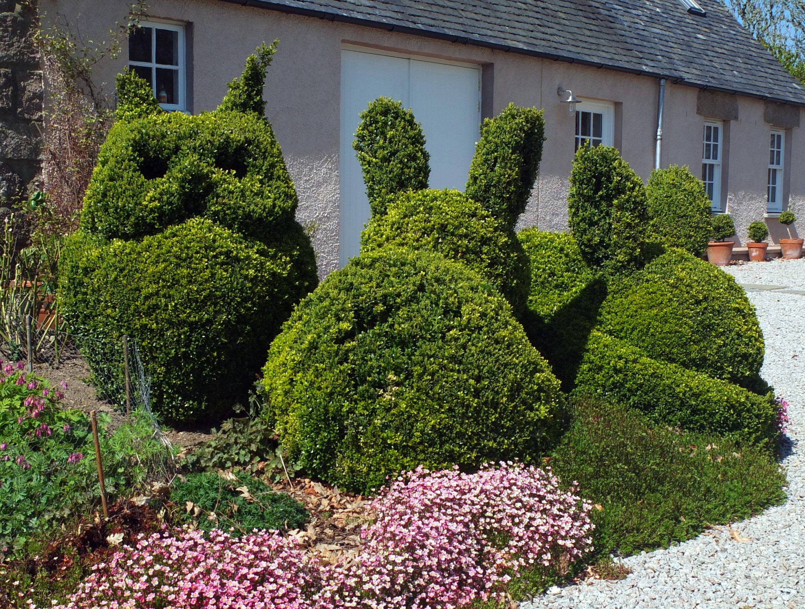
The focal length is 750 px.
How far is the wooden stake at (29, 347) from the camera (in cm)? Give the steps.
Edge pixels: (28, 313), (31, 373)
Actual size ≈ 40.8 cm
Apparent size = √((31 - 28)² + (373 - 313)²) = 60 px
Distance from the camera = focal length × actual size / apparent size = 750 × 40.8 / 60 = 510.0 cm
